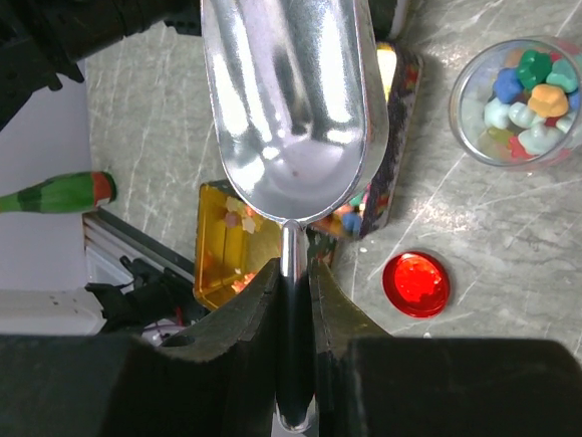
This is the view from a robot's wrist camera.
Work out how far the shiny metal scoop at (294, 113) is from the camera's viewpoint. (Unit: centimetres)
12.6 centimetres
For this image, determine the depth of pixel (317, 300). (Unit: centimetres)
10.0 centimetres
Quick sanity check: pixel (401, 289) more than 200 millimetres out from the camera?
yes
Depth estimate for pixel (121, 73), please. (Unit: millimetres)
632 millimetres
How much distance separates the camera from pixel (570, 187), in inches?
11.1 inches
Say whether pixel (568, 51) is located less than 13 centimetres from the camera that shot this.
no
